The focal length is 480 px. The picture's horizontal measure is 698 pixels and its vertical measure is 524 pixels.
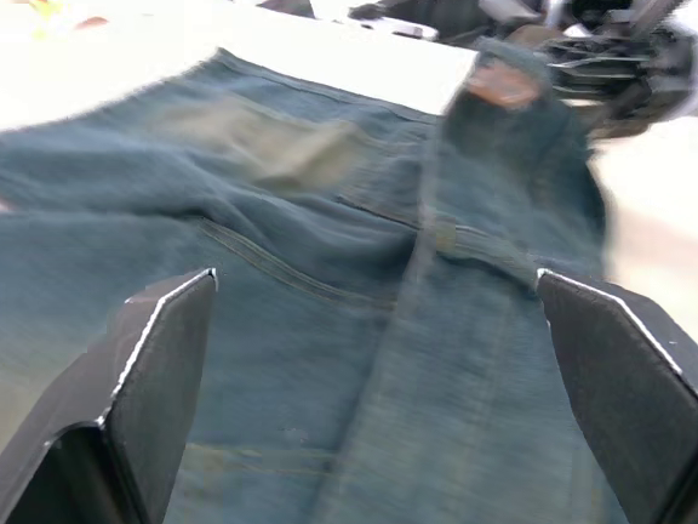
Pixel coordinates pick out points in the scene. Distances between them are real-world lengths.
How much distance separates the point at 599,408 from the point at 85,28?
0.612 metres

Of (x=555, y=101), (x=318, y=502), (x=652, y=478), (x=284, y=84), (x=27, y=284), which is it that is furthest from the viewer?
(x=284, y=84)

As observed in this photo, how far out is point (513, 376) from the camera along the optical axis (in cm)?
18.8

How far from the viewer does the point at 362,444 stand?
16.8 cm

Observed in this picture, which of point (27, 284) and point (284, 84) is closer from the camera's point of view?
point (27, 284)

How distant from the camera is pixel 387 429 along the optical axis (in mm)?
172

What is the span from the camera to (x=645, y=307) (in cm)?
7.6

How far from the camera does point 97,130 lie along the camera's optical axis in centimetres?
33.4

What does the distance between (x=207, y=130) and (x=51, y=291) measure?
0.182 m

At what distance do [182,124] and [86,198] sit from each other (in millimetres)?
122

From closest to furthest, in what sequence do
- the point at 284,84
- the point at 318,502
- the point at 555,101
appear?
the point at 318,502 < the point at 555,101 < the point at 284,84

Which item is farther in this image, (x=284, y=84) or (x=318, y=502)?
(x=284, y=84)

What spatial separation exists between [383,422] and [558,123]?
0.213m

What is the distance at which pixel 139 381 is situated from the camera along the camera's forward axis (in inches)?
2.50

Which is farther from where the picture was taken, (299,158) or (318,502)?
(299,158)

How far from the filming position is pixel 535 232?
265 mm

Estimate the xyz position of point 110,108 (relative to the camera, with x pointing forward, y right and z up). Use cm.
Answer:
(36.8, -19.0, 12.2)

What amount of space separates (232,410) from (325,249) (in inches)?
3.88

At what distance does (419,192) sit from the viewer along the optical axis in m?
0.317

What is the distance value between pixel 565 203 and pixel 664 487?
26.1 cm

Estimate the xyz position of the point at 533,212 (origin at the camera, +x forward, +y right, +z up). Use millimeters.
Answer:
(280, 107, 29)

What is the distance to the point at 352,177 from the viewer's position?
0.322 m

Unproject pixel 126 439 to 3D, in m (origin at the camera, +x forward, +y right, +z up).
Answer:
(0.060, -0.028, -0.023)
